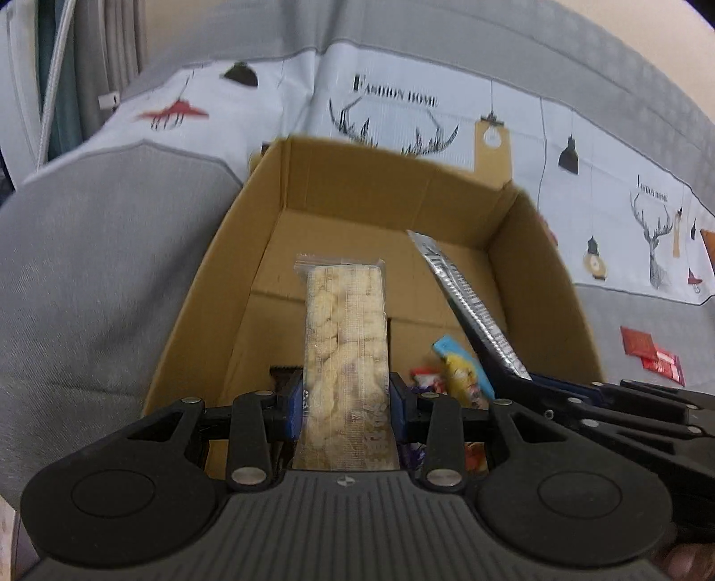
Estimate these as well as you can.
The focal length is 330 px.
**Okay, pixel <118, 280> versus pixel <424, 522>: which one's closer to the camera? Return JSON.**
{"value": "pixel <424, 522>"}

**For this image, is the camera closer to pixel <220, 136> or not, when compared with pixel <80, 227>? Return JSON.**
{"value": false}

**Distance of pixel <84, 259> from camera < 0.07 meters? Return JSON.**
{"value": false}

